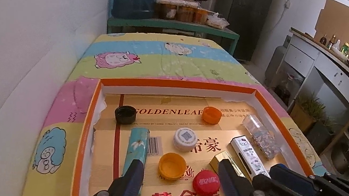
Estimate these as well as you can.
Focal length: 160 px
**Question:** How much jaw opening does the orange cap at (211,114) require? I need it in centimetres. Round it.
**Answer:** 3 cm

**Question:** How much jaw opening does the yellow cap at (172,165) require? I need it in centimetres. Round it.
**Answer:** 3 cm

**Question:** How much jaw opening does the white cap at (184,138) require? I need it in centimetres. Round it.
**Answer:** 3 cm

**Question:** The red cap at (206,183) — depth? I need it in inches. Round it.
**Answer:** 6 in

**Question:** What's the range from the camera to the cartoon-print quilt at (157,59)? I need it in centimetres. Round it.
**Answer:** 39 cm

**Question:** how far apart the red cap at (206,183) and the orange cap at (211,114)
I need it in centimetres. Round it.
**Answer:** 12 cm

